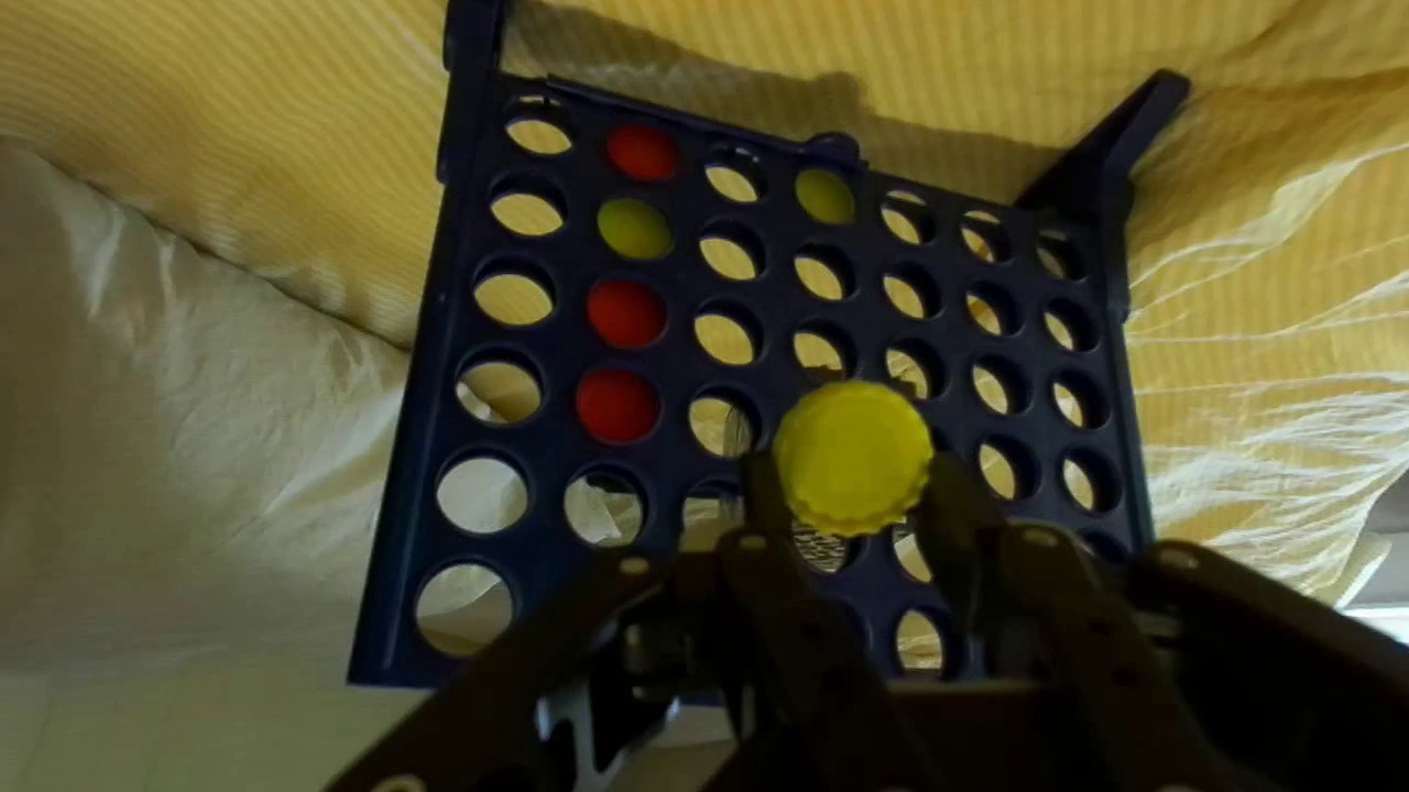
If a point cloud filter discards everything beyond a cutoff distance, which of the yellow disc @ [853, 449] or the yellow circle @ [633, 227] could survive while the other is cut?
the yellow disc
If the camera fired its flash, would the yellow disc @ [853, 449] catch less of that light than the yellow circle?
no
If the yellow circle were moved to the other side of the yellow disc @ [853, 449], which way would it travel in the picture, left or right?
right
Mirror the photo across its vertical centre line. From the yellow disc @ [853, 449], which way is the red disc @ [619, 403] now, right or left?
right
